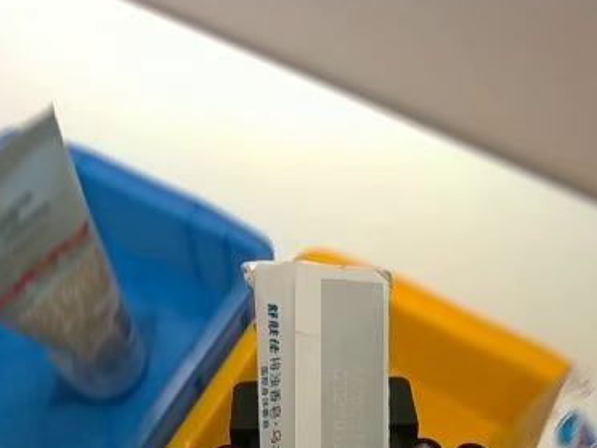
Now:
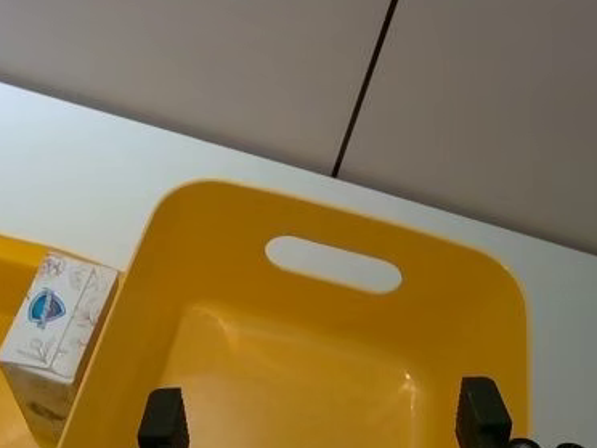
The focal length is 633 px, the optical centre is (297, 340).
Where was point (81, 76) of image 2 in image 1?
[522, 139]
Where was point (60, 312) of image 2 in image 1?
[592, 443]
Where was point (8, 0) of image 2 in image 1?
[479, 58]
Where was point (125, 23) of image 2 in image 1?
out of view
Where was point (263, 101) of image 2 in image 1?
out of view
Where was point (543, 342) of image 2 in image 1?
out of view
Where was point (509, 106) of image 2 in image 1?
out of view
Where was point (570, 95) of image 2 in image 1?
out of view
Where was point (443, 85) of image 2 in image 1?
out of view
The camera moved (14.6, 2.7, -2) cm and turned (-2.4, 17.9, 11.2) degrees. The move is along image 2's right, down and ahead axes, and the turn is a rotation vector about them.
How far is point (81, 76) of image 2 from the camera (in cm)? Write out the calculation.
In image 1: (522, 139)
Lens distortion: small
Corrected for the turn = (522, 139) rotated by (2.4, -17.9, -11.2) degrees = (275, 100)
Disparity in x = 275 - 81 = 194 px
Pixels from centre = 275 - 297 = -22 px
Depth = (focal length × move right - pixels from centre × move ahead) / disparity = (633 × 14.6 - (-22) × (-2)) / 194 = (9241.8 - 44) / 194 = 9197.8 / 194 = 47.4 cm
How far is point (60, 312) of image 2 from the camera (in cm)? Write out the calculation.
In image 1: (592, 443)
Lens distortion: small
Corrected for the turn = (592, 443) rotated by (2.4, -17.9, -11.2) degrees = (386, 373)
Disparity in x = 386 - 60 = 326 px
Pixels from centre = 386 - 297 = 89 px
Depth = (focal length × move right - pixels from centre × move ahead) / disparity = (633 × 14.6 - 89 × (-2)) / 326 = (9241.8 - (-178)) / 326 = 9419.8 / 326 = 28.9 cm
